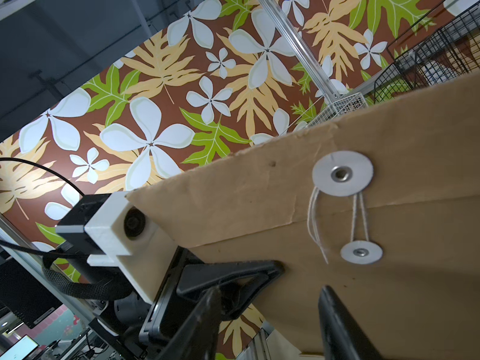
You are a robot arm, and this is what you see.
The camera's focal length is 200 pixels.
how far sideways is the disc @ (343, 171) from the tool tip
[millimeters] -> 31 mm to the right.
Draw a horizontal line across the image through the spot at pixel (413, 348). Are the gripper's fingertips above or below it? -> Above.
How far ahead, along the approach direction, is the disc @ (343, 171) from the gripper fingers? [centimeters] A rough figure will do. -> 2 cm.
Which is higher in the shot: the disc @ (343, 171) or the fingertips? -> The disc @ (343, 171).
